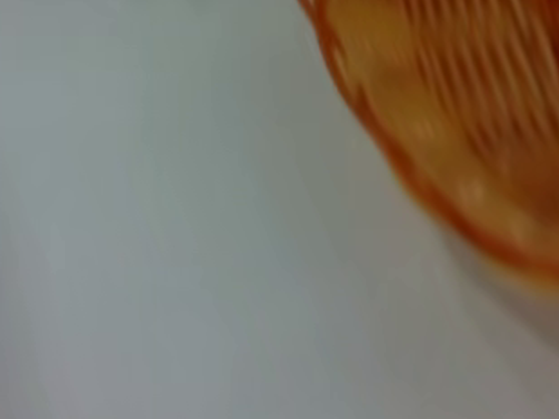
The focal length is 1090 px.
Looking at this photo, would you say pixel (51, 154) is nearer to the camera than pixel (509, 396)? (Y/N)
N

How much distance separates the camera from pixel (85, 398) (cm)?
It's 29 centimeters away.

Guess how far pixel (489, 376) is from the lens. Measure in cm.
I'd estimate 27 centimeters.

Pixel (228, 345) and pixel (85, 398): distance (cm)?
Close to 4 centimeters.

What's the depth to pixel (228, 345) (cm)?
The depth is 29 centimeters.

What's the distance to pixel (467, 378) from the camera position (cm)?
Pixel (467, 378) sits about 27 centimeters away.

